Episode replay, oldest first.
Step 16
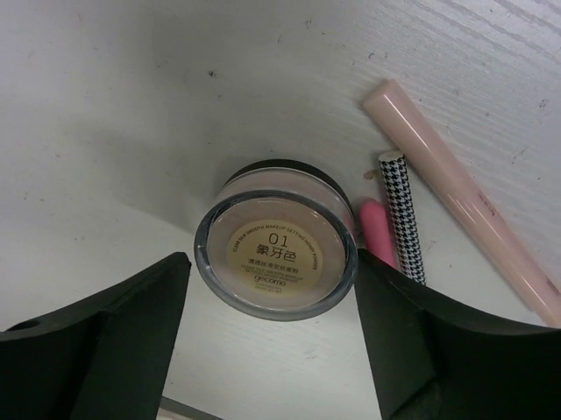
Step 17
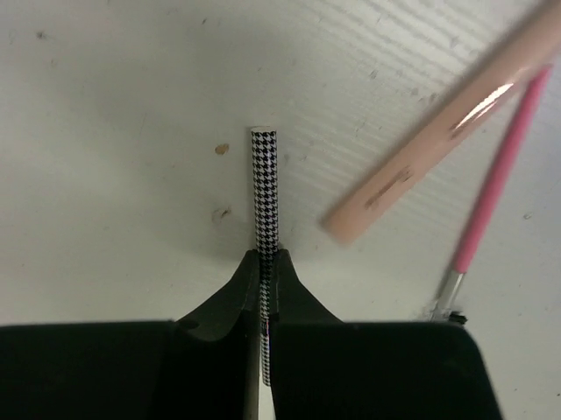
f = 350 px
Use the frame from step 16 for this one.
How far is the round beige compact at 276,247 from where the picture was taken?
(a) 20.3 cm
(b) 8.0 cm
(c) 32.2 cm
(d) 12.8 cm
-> d
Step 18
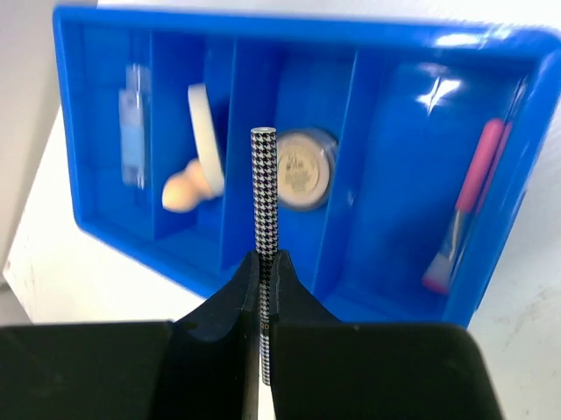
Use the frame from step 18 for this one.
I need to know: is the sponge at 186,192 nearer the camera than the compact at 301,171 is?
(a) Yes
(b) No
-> b
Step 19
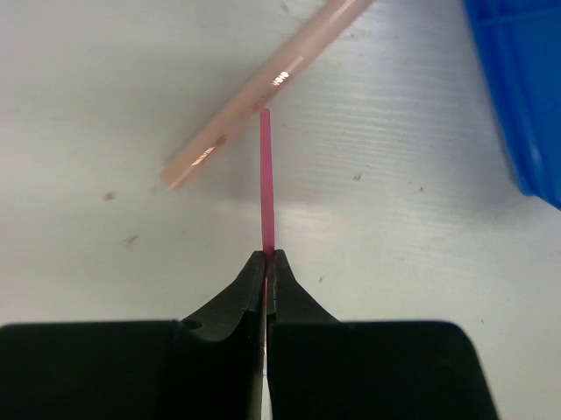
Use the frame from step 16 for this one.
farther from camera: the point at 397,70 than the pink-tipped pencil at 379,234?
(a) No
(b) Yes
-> a
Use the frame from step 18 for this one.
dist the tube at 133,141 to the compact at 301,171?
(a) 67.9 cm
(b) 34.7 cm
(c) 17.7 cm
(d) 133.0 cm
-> c
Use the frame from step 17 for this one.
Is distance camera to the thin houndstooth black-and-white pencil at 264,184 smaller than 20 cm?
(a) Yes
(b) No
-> a
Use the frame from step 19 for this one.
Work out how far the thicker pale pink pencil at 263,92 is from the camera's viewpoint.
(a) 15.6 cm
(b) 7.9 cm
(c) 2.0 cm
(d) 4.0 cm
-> a
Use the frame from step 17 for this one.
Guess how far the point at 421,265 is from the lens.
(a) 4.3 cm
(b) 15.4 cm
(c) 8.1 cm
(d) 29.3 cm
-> b
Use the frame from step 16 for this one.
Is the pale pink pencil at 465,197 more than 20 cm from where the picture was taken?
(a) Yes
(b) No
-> b
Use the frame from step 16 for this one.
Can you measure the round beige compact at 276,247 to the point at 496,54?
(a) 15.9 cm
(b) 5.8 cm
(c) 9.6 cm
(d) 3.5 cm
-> c
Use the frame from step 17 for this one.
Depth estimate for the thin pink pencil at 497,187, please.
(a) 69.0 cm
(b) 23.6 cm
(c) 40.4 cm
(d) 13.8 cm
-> d
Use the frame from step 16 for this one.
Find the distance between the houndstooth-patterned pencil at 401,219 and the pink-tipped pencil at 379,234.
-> 1.1 cm
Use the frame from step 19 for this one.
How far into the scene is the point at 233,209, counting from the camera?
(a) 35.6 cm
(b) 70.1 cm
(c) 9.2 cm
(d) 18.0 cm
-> d
